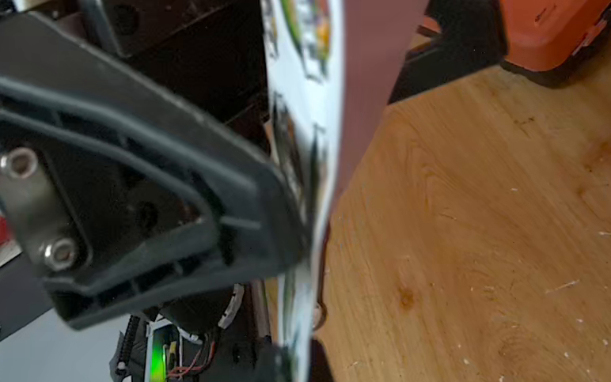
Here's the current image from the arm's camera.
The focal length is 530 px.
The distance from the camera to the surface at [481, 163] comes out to 17.3 inches.
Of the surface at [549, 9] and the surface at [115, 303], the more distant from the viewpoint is the surface at [549, 9].
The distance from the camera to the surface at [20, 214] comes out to 4.8 inches.
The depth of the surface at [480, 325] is 14.9 inches.
